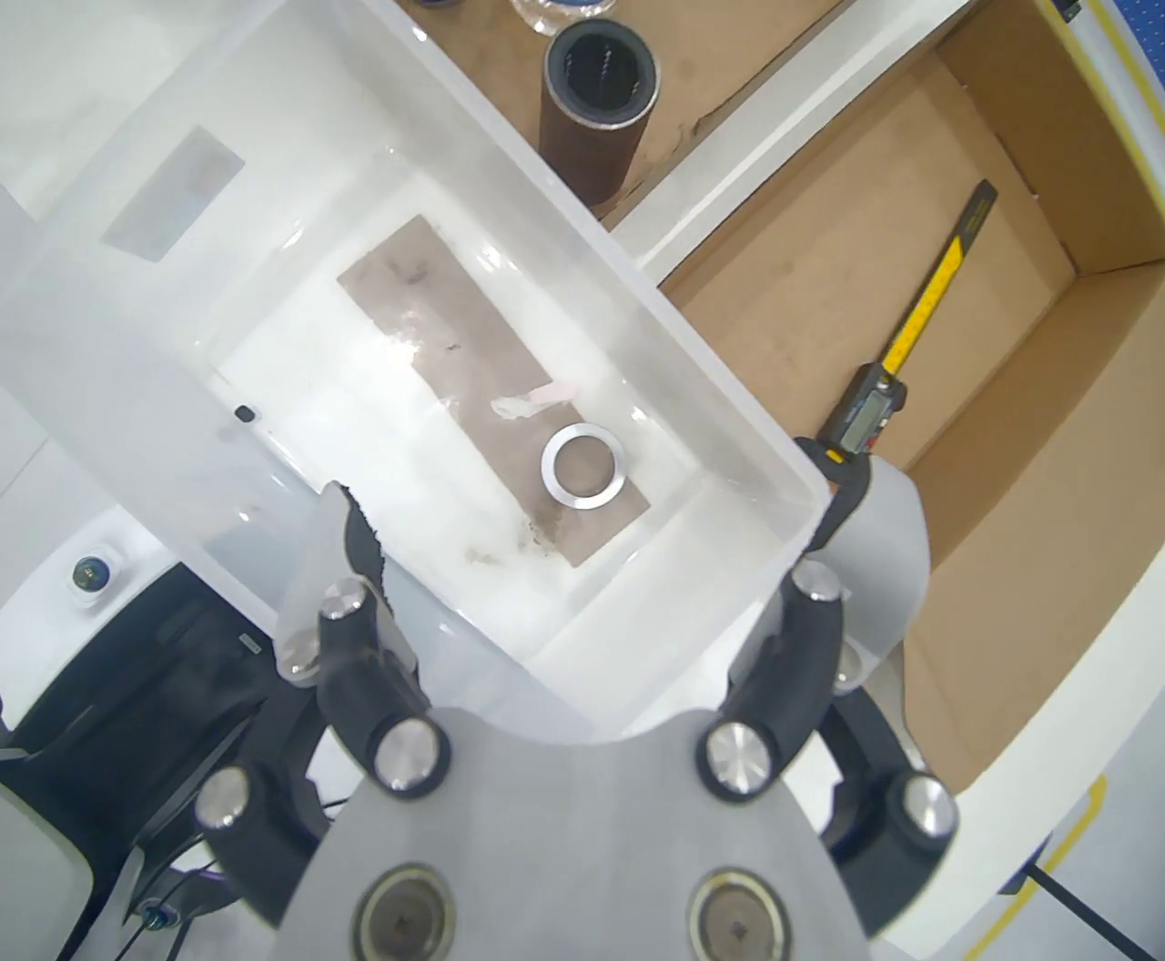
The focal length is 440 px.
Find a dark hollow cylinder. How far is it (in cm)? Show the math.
Pixel: (601, 75)
Edges: (543, 90), (642, 130)
Apparent span = √((642 - 543)² + (130 - 90)²) = 107 px
Actual span ≈ 4.5 cm
Depth = focal length · actual span / apparent span = 440 · 4.5 / 107 = 18.5 cm
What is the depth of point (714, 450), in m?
0.237
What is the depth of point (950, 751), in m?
0.298
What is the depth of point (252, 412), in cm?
23.3
